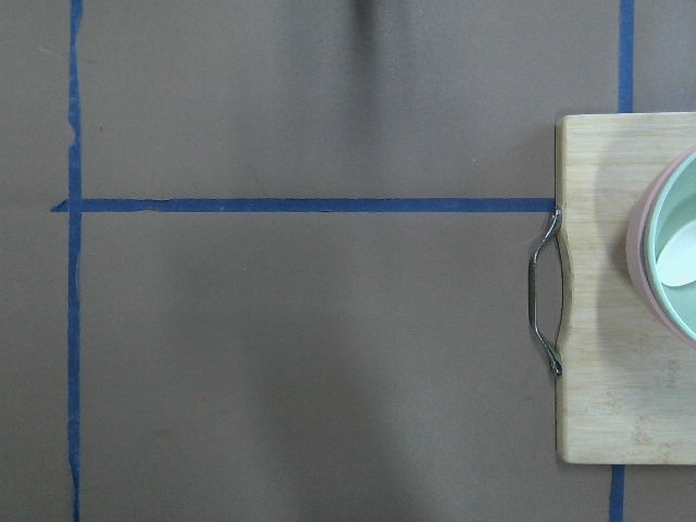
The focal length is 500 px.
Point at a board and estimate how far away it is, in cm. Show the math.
Location: (626, 385)
Opposite edges: (625, 114), (625, 463)
Apparent size = 463 - 114 = 349 px
Physical size ~ 23.7 cm
Depth = focal length * physical size / apparent size = 500 * 23.7 / 349 = 34.0 cm
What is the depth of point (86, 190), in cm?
38.0
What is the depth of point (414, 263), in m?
0.365
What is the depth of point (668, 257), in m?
0.310
